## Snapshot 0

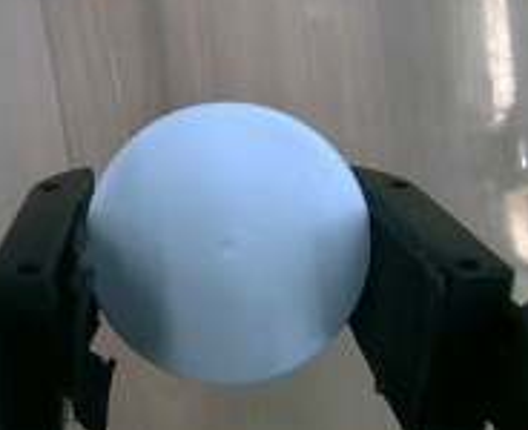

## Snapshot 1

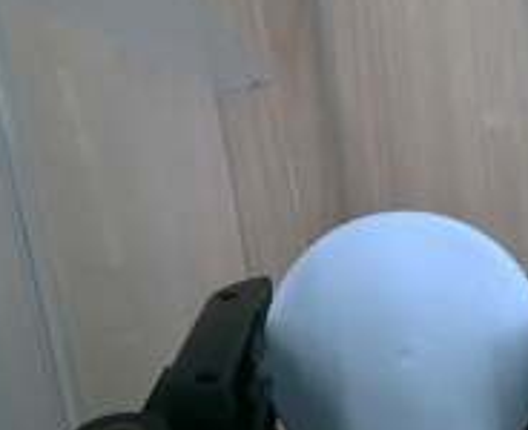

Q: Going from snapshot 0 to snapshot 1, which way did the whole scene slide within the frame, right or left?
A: right
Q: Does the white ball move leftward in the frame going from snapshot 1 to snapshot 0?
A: yes
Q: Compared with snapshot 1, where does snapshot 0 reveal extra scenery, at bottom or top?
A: bottom
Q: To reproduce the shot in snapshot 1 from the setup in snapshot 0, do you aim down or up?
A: up
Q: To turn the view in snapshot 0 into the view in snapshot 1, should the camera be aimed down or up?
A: up
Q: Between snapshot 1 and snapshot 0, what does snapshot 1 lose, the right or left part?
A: right
